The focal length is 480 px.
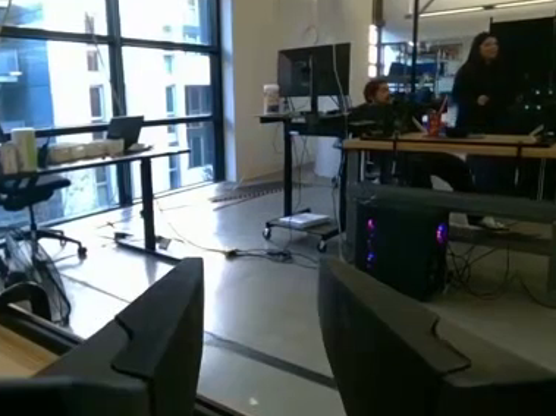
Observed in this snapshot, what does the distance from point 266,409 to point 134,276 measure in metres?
1.526

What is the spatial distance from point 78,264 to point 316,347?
179.4 cm

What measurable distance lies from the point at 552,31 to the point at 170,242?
3.364 m

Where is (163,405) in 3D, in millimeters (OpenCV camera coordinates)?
(-16, 27, 64)

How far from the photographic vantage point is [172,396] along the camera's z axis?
0.228 feet

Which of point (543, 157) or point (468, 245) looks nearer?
point (543, 157)

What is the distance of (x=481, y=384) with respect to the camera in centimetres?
5.5

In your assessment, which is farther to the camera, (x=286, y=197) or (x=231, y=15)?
(x=231, y=15)

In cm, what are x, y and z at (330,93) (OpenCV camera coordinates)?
(35.8, -81.0, 339.3)

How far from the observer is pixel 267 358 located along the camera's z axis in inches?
84.27

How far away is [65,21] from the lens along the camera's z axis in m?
4.058

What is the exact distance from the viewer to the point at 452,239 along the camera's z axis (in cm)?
311.5

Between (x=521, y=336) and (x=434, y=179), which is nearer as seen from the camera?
(x=521, y=336)

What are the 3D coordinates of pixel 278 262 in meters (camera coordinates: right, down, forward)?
(-0.012, 0.375, 3.314)

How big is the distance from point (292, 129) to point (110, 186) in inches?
75.48

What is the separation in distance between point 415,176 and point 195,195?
262.1 centimetres

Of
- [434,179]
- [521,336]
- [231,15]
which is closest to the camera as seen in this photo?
[521,336]

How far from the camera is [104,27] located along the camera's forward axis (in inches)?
173.01

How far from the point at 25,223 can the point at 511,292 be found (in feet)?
10.719

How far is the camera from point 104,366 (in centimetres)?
5.9

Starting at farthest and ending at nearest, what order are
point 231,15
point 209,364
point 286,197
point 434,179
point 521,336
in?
point 231,15
point 286,197
point 434,179
point 521,336
point 209,364

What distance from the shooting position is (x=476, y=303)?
8.931ft

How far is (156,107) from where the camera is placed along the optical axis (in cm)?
501.8
